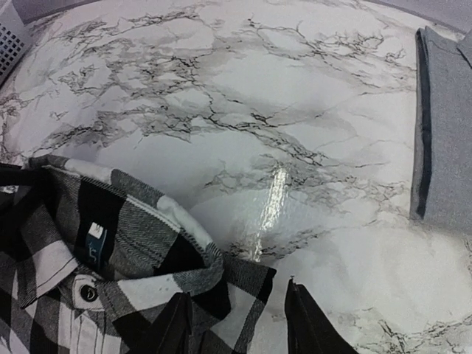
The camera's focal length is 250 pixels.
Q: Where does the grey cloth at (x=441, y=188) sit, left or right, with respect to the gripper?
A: I'd say right.
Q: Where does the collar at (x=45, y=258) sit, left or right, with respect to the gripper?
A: I'd say left.
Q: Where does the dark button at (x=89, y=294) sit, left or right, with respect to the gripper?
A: I'd say left.
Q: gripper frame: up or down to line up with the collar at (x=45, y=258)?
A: Move the gripper down.
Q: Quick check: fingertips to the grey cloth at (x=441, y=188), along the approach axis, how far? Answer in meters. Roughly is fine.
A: Around 0.06 m forward.
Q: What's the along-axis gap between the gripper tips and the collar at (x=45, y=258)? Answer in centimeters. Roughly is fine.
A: About 4 cm, forward only.
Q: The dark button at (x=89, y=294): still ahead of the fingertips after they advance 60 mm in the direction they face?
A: no
